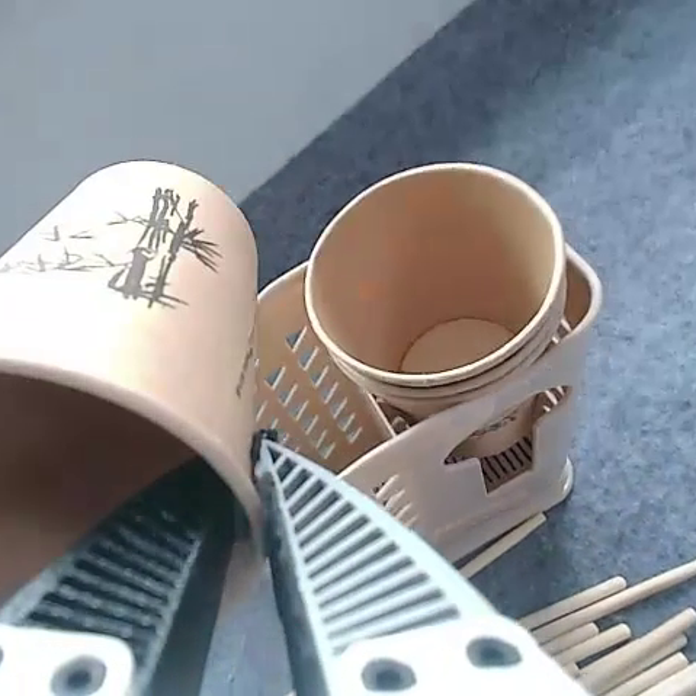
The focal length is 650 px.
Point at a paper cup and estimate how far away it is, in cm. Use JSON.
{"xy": [438, 268], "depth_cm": 24.5}
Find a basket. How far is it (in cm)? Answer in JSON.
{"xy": [461, 503], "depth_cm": 26.5}
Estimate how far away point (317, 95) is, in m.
0.478
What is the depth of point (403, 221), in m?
0.229
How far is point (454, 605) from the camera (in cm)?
8.4
